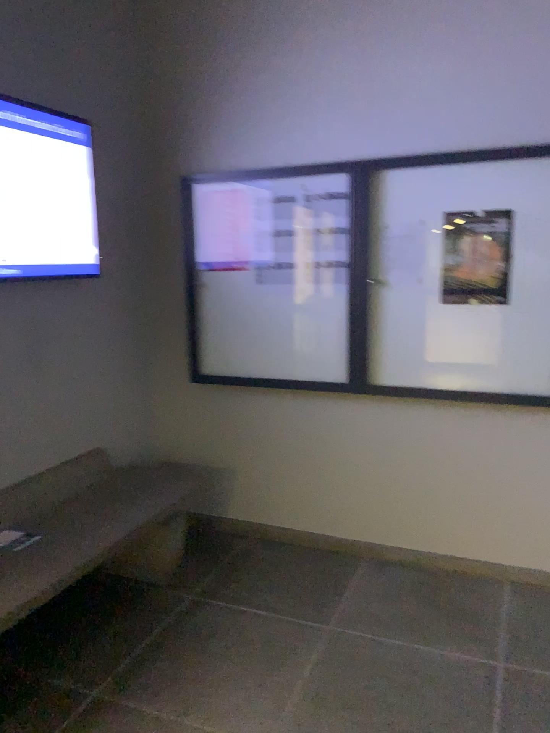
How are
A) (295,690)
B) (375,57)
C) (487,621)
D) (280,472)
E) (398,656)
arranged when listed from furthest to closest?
(280,472)
(375,57)
(487,621)
(398,656)
(295,690)

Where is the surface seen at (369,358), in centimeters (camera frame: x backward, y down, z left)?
(-306, 0, -48)

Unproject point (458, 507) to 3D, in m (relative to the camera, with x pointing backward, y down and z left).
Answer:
(-2.99, 0.73, -0.91)

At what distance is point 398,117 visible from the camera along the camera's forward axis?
9.26 feet

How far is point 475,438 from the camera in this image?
2910 mm

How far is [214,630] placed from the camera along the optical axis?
2.56 metres

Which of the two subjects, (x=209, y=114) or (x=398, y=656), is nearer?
(x=398, y=656)

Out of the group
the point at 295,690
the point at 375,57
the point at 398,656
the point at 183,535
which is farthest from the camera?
the point at 183,535

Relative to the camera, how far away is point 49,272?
8.65 feet

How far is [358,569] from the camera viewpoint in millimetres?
3041

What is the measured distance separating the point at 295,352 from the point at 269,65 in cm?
145

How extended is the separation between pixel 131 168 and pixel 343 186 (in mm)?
1167

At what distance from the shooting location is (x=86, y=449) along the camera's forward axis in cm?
304

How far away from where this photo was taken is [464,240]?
110 inches

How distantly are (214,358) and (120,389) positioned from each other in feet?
1.78

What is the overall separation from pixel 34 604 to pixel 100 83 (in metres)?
2.39

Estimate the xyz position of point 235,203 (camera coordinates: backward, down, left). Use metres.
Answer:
(-3.22, -0.82, 0.21)

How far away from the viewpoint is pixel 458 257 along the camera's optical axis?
9.22ft

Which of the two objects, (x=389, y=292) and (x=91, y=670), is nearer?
(x=91, y=670)

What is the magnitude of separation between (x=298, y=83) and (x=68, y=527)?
2.32m

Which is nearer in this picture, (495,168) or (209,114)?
(495,168)

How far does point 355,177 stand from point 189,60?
1.13m

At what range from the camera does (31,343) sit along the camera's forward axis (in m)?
2.65
